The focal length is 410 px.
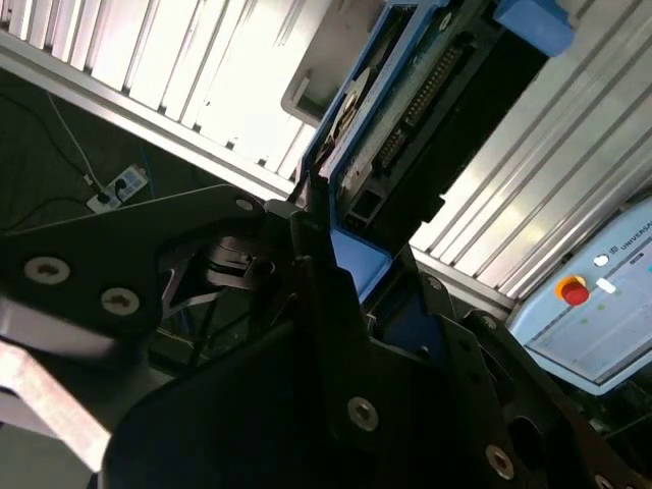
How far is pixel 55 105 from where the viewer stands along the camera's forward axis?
1.21 m

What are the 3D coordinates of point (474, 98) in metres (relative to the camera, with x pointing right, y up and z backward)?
(0.037, 0.036, -0.100)

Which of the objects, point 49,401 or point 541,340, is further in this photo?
point 541,340

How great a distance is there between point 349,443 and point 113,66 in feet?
1.52

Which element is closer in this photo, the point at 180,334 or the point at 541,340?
the point at 541,340

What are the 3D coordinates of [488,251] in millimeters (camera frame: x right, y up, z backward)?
(214, -11, -525)

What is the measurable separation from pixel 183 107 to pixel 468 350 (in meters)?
0.42

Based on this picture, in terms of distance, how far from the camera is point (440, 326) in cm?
9.9

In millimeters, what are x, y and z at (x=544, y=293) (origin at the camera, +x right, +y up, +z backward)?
(286, -66, -521)

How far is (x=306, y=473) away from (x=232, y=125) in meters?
0.43

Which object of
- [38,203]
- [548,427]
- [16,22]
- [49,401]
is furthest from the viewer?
[38,203]

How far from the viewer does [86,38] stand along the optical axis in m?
0.40

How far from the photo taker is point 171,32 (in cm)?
39.4

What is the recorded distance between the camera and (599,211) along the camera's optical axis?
495 millimetres

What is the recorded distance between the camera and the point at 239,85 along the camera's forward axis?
0.42 metres

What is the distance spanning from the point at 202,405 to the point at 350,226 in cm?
7.1

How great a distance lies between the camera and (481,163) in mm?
465

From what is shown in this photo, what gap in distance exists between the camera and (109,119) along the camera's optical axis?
0.43 metres

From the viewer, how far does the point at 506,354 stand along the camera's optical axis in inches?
4.24

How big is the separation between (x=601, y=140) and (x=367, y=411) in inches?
20.16

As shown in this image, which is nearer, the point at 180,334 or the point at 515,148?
the point at 515,148

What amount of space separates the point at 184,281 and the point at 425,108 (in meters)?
0.08

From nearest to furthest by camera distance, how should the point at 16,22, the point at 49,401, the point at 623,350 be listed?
1. the point at 49,401
2. the point at 16,22
3. the point at 623,350
